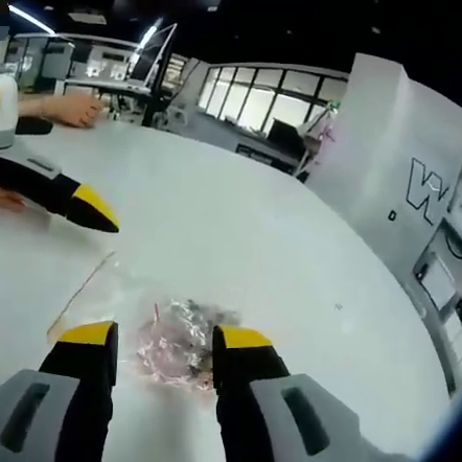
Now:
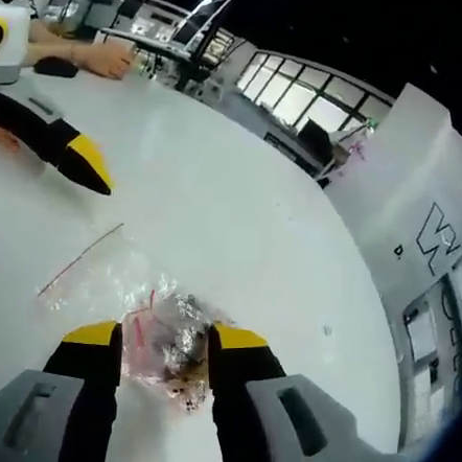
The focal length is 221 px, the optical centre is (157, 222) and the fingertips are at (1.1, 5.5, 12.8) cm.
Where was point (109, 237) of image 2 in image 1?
[107, 266]
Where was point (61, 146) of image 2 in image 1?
[67, 198]
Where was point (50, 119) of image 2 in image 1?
[52, 175]
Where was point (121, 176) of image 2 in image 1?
[118, 214]
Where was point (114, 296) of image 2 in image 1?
[122, 314]
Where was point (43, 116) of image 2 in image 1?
[45, 173]
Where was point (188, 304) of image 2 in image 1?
[193, 310]
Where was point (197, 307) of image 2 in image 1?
[201, 311]
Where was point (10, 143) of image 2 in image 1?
[13, 202]
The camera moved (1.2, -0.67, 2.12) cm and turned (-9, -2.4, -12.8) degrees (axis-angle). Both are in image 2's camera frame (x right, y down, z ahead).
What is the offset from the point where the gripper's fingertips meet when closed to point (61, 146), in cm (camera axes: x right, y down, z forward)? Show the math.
In image 1: (67, 198)
Lens distortion: too large to triangulate
Depth by eye ≈ 13.8 cm
Right of the camera ≈ -6.8 cm
Down from the camera ≈ -5.3 cm
Offset = (right, down, depth) − fingertips = (-6.8, -5.3, 13.8) − (1.1, 5.5, 12.8) = (-7.9, -10.8, 1.0) cm
Would closing now pinch that exact spot? no
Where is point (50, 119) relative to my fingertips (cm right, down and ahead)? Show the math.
In image 1: (52, 175)
Lens distortion: too large to triangulate
Depth by eye ≈ 13.7 cm
Right of the camera ≈ -8.0 cm
Down from the camera ≈ -7.7 cm
Offset = (right, down, depth) − fingertips = (-8.0, -7.7, 13.7) − (1.1, 5.5, 12.8) = (-9.1, -13.2, 0.9) cm
Would closing now pinch that exact spot? no
